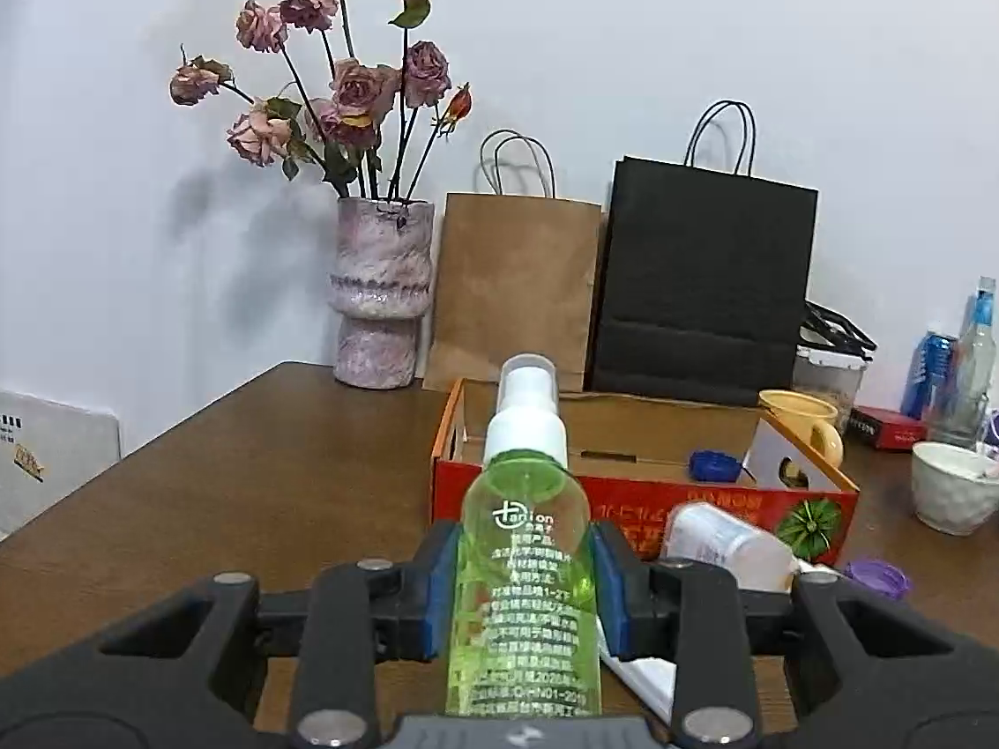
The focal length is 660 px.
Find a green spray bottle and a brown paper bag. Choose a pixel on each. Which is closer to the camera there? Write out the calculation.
Green spray bottle: pixel (523, 650), depth ≈ 11.6 cm
Brown paper bag: pixel (518, 261), depth ≈ 83.5 cm
Depths: 11.6 < 83.5
Answer: green spray bottle
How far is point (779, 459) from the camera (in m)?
0.622
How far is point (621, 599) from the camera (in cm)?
10.9
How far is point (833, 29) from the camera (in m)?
0.785
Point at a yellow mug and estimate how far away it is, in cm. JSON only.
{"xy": [807, 416], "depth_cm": 66.8}
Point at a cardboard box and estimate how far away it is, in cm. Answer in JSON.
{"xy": [630, 448], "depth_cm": 69.0}
